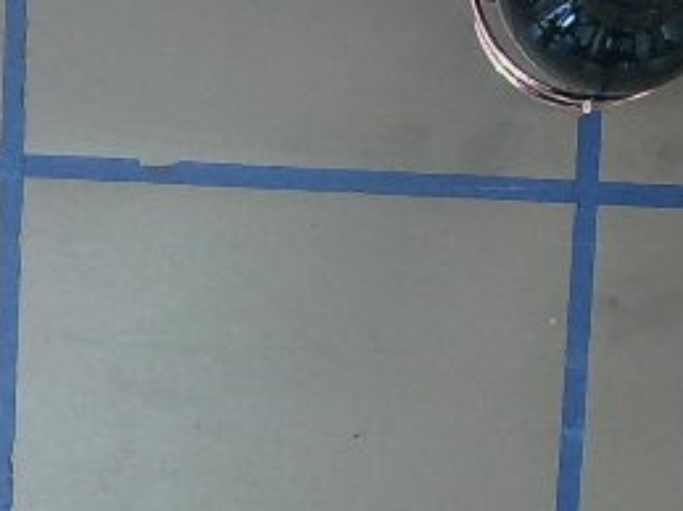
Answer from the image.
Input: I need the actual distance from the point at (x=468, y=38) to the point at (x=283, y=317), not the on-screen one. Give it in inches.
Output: 5.6 in
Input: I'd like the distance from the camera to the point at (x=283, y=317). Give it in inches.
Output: 21.0 in
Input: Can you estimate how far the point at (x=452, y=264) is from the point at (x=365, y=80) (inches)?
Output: 3.4 in
